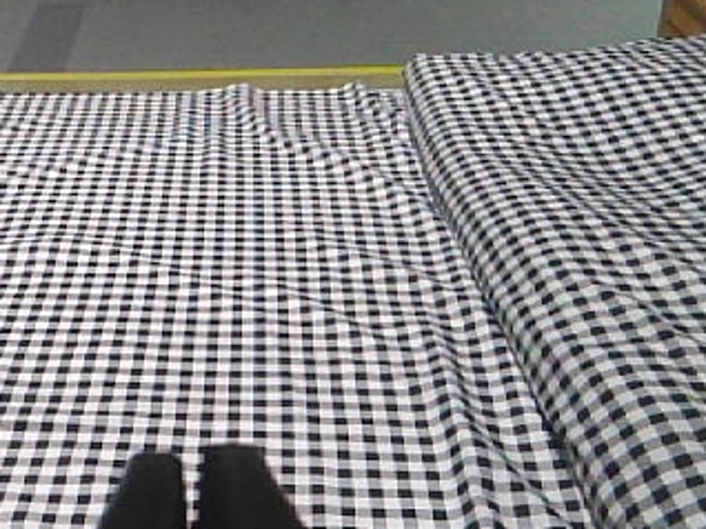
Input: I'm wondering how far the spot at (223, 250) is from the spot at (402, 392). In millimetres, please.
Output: A string stretched from the spot at (402, 392) to the spot at (223, 250) would measure 278 millimeters.
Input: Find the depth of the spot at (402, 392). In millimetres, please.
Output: Looking through the camera, the spot at (402, 392) is about 893 millimeters away.
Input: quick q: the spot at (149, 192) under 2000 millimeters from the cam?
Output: Yep.
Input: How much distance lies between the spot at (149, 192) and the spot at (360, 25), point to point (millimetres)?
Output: A string stretched from the spot at (149, 192) to the spot at (360, 25) would measure 2152 millimeters.
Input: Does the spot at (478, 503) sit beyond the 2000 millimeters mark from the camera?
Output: Nope.
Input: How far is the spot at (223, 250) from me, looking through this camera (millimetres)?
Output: The depth of the spot at (223, 250) is 1083 millimeters.
